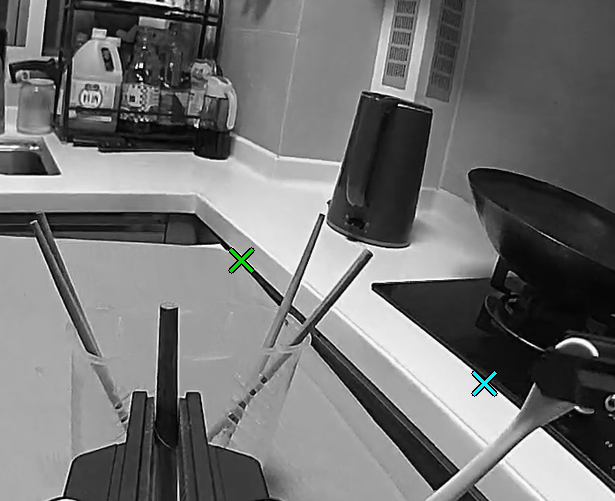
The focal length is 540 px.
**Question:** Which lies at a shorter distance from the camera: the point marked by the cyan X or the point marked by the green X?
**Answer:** point marked by the cyan X

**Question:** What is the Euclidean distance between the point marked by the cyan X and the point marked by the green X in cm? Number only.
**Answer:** 43.0

